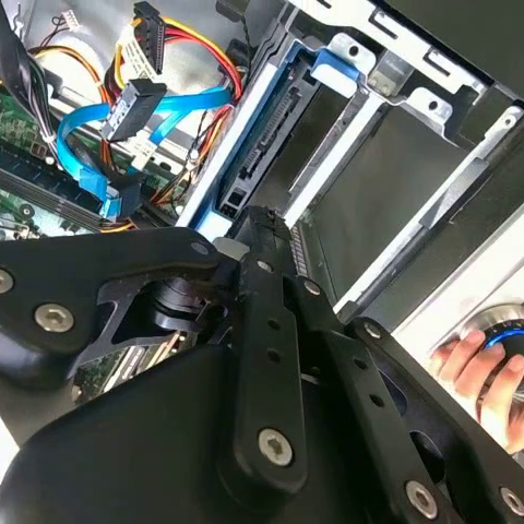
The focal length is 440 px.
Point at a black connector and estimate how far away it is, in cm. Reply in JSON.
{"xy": [141, 95], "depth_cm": 13.5}
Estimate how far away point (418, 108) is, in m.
0.158
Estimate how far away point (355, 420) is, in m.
0.078
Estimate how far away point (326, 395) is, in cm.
8.9
